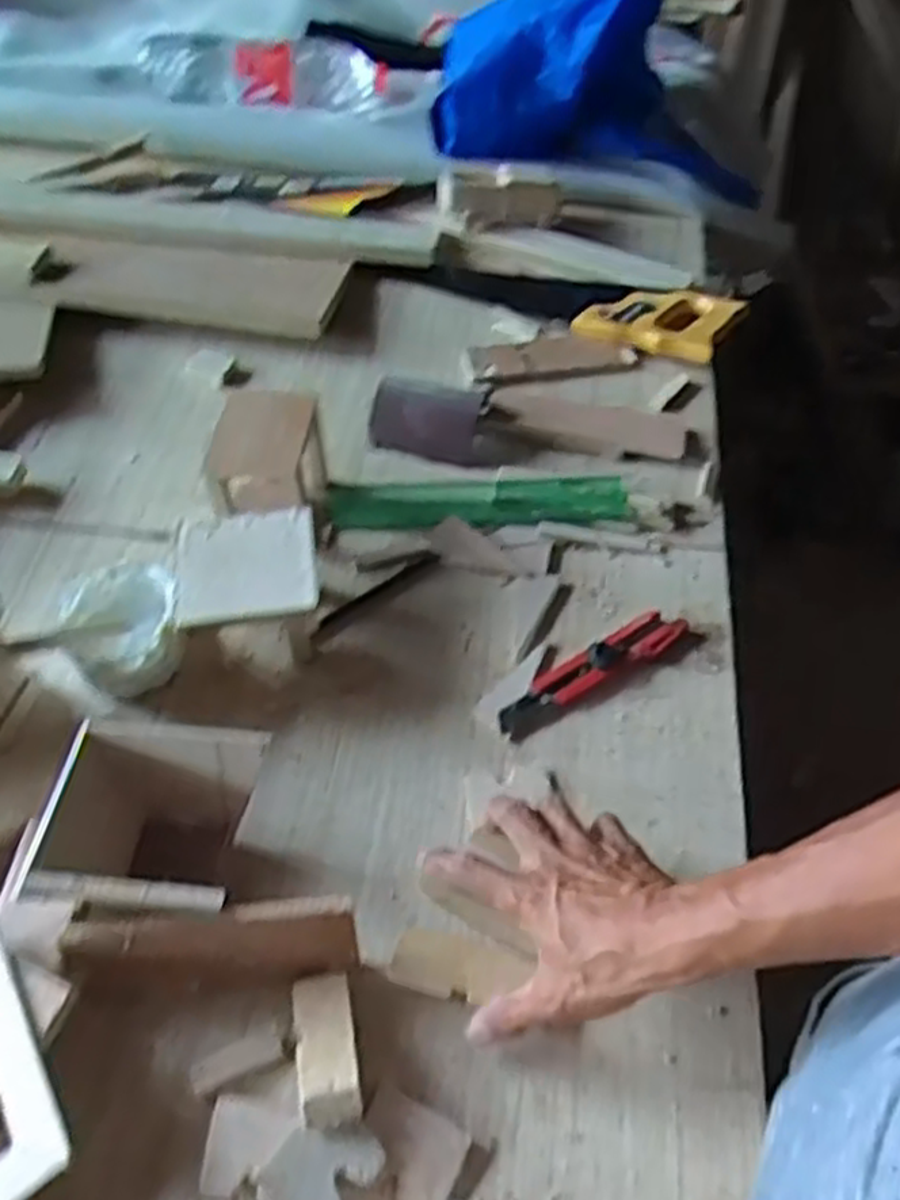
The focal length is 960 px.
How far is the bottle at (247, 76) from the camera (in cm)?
126.4
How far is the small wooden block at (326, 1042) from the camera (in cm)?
52.8
